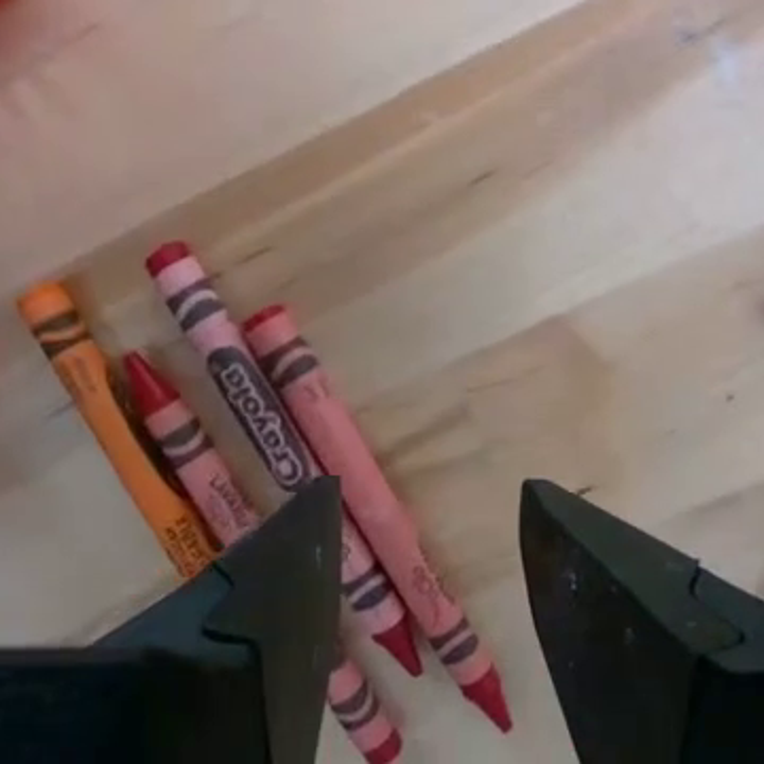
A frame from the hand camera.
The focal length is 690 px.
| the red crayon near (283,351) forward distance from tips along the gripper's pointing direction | 0.9 in. |
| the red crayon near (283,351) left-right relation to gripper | Left. |
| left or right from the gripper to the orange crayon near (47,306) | Left. |
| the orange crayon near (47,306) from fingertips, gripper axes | Left 2.7 in / up 1.0 in / forward 1.0 in. |
